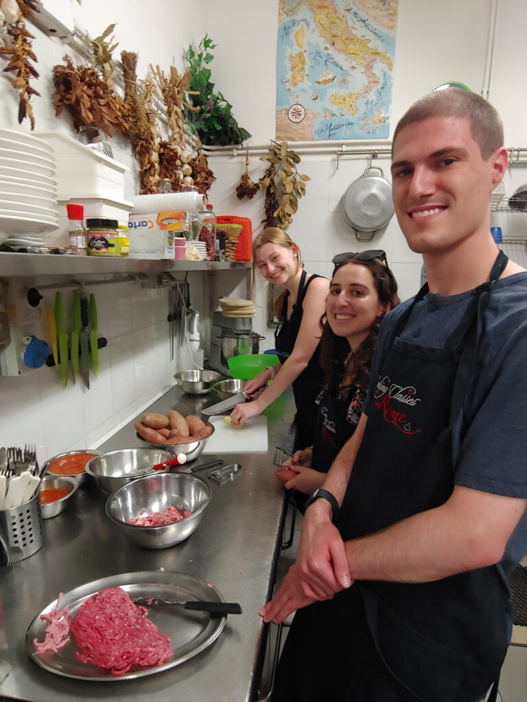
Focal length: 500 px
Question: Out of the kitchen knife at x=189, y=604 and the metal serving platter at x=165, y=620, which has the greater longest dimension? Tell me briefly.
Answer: The metal serving platter.

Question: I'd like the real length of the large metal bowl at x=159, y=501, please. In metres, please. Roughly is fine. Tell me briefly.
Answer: Approximately 0.3 m.

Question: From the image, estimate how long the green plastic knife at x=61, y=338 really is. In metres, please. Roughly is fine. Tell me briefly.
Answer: Probably 0.3 m.

